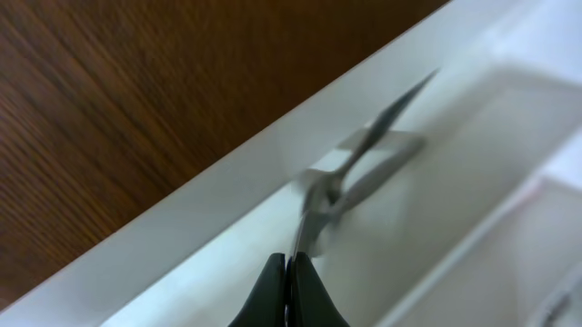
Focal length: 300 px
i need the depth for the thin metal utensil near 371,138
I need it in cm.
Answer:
Somewhere near 15.5 centimeters.
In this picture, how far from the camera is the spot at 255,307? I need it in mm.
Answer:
Depth: 61 millimeters.
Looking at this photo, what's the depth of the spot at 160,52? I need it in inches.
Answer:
About 4.7 inches.
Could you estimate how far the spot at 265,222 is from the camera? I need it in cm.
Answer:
14.2 centimeters or so.
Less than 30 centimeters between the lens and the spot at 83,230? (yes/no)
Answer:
yes
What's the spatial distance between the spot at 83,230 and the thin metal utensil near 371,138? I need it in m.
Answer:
Straight line: 0.137 meters.
